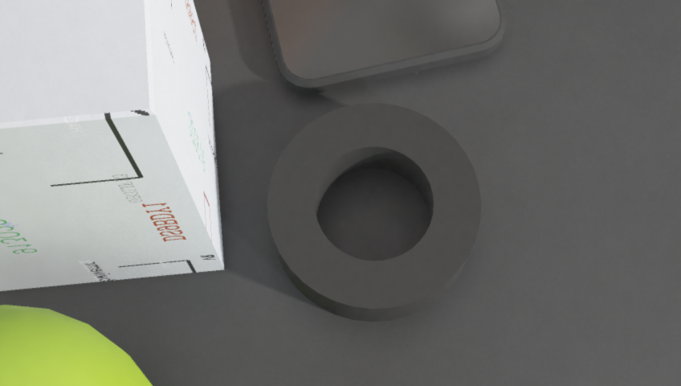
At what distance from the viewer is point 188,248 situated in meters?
0.290

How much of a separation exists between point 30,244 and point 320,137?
8.3cm

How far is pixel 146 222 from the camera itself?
0.263 meters

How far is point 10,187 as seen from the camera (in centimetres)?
23.0

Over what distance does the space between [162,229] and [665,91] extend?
157 mm

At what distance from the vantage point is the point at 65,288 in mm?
315

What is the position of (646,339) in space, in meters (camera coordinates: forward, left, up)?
(0.310, -0.085, -0.040)

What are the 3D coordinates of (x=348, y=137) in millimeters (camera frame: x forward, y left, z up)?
(308, -2, 15)

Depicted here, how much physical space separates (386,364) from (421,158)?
57mm

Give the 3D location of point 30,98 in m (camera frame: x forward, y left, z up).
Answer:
(0.199, 0.055, 0.017)

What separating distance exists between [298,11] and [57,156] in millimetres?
131

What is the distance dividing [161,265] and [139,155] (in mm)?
90

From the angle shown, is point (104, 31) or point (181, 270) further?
point (181, 270)

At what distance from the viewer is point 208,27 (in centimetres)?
33.8

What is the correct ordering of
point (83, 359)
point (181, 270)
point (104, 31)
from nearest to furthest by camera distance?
point (104, 31)
point (83, 359)
point (181, 270)

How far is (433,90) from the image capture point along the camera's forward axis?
332 millimetres

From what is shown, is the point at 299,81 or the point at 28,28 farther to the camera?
the point at 299,81

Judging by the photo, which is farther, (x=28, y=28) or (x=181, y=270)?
(x=181, y=270)

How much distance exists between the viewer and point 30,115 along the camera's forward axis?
0.650 feet

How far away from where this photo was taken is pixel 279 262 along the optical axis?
1.040ft

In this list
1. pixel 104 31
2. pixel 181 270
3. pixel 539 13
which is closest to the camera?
pixel 104 31

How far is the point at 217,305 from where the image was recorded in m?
0.313

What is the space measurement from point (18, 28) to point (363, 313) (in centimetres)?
13.3
